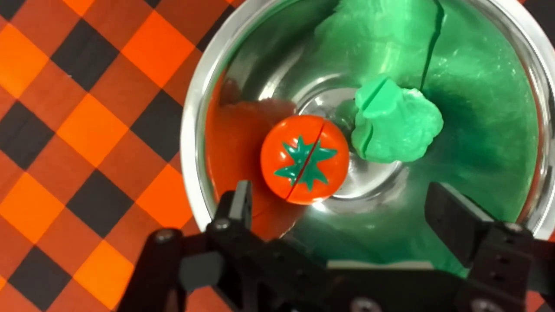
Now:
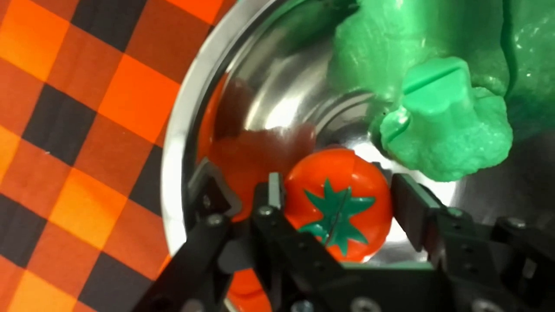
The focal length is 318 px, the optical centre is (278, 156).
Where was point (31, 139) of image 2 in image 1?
[57, 61]
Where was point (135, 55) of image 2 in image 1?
[162, 13]
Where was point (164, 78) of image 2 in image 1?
[182, 37]
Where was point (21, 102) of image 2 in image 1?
[56, 29]
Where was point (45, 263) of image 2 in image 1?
[44, 169]
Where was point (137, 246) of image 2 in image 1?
[128, 170]
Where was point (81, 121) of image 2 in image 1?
[105, 55]
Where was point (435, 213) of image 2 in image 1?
on the gripper
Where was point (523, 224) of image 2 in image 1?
on the gripper
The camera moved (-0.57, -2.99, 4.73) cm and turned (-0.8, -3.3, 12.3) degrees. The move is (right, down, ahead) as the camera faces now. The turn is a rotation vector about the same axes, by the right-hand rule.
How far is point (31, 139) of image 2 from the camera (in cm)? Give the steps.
Match in image 1: (57, 61)
Lens distortion: small
Without the rotation = (57, 61) rotated by (0.8, 3.3, -12.3) degrees = (68, 106)
Disparity in x = 68 − 31 = 37 px
Pixels from centre = 68 − 278 = -210 px
Depth = (focal length × move right − pixels from centre × move ahead) ÷ disparity = (318 × (-0.57) − (-210) × 4.73) ÷ 37 = (-181.26 − (-993.3)) ÷ 37 = 812.04 ÷ 37 = 21.9 cm
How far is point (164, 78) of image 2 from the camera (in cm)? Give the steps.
Match in image 1: (182, 37)
Lens distortion: small
Without the rotation = (182, 37) rotated by (0.8, 3.3, -12.3) degrees = (178, 55)
Disparity in y = 55 − 78 = -23 px
Pixels from centre = 55 − 156 = -101 px
Depth = (focal length × move down − pixels from centre × move ahead) ÷ disparity = (318 × (-2.99) − (-101) × 4.73) ÷ (-23) = (-950.82 − (-477.73)) ÷ (-23) = -473.09 ÷ (-23) = 20.6 cm
